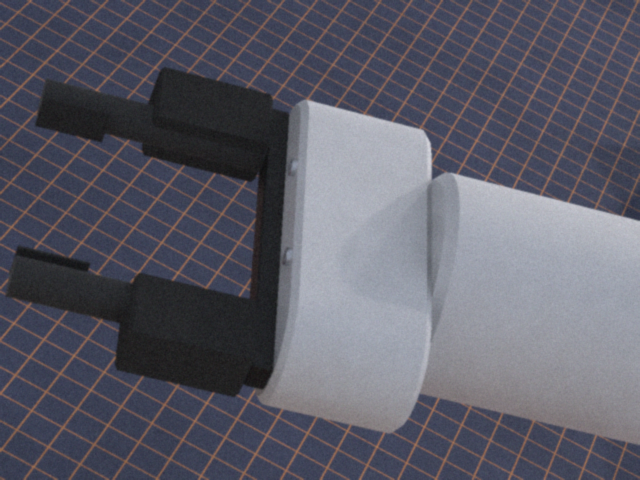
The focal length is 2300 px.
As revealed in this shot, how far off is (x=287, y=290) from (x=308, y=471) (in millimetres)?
180

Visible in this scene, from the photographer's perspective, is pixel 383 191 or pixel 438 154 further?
pixel 438 154

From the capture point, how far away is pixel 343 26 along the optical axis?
101.2 centimetres

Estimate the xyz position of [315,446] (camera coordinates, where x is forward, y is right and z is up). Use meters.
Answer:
(0.783, -0.002, -0.070)

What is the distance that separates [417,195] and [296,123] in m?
0.042

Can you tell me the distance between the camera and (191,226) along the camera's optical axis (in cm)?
85.5

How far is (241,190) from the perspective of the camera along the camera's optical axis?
2.903 feet

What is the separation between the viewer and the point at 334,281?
0.604 metres

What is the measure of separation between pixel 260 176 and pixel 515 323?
8.7cm

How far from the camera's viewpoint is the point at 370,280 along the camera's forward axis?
608mm

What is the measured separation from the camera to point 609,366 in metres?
0.622

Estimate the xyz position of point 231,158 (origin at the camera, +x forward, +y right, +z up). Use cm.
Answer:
(65.0, -2.5, 2.3)

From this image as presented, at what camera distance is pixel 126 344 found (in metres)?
0.589

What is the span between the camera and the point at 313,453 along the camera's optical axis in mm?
780

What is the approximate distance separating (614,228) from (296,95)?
1.102ft

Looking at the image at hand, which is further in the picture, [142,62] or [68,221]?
[142,62]

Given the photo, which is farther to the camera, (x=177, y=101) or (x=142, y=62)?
(x=142, y=62)

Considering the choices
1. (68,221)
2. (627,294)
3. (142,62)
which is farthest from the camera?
(142,62)

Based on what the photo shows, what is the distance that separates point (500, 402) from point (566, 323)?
32mm

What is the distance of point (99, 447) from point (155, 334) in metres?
0.165

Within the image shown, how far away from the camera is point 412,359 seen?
0.599m

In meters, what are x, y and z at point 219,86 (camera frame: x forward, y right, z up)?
(0.656, -0.029, 0.044)

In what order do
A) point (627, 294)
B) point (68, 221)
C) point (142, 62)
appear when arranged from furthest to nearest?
point (142, 62) → point (68, 221) → point (627, 294)
